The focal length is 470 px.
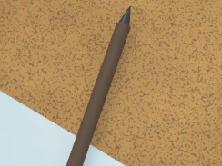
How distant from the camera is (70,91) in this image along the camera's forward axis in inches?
12.06

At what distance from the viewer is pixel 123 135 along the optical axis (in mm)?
290

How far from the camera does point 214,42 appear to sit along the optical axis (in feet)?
0.984

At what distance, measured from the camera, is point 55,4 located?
0.330m

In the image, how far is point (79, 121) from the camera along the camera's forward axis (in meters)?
0.298

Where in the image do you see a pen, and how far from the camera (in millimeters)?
(89,121), 287 millimeters
